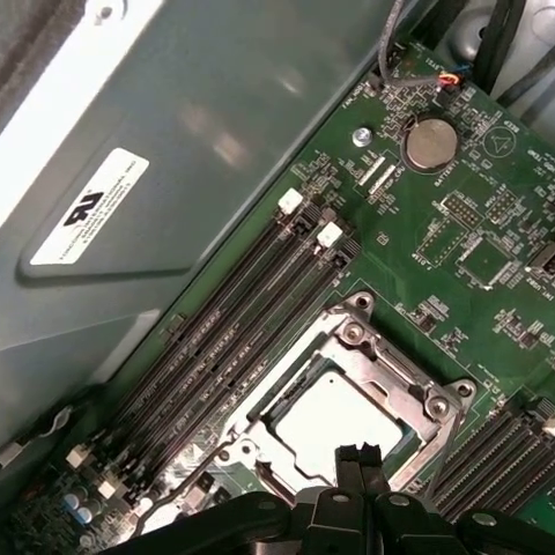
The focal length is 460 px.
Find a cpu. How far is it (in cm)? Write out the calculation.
Location: (339, 419)
Opposite edges: (299, 468), (369, 400)
Size in pixels = sqrt((369 - 299)^2 + (468 - 400)^2) = 98 px
Physical size ≈ 4.2 cm
Distance = focal length * physical size / size in pixels = 460 * 4.2 / 98 = 19.7 cm
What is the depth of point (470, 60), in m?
0.193
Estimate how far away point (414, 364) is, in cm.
18.7
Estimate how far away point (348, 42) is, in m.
0.153
